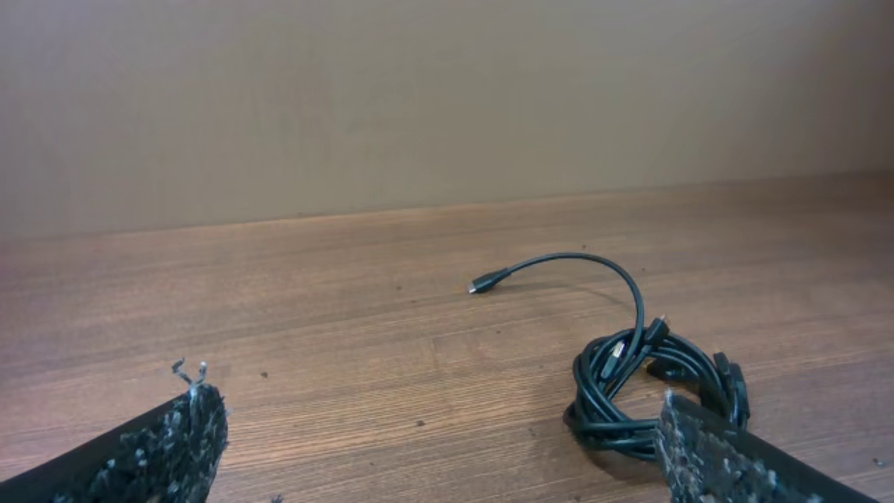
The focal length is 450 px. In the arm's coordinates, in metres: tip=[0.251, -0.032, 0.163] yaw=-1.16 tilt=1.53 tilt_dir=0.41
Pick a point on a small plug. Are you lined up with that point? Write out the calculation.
Small plug: pixel (485, 281)
Going straight down, the gripper lands: below the image
Error right in the image ≈ 0.036 m
Error up in the image ≈ 0.317 m
Image right, in the arm's axes = (cos(yaw), sin(yaw)) = (cos(-1.16), sin(-1.16)) = (0.399, -0.917)
Image up, in the arm's axes = (-sin(yaw), cos(yaw)) = (0.917, 0.399)
Move = error right · image right + error up · image up = 0.036 · (0.399, -0.917) + 0.317 · (0.917, 0.399) = (0.305, 0.093) m
New position = tip + move = (0.251, -0.032) + (0.305, 0.093) = (0.556, 0.061) m
Distance to move = √(0.305² + 0.093²) = 0.319 m
Lined up (within 0.02 m)? 0.319 ≥ 0.02, so no
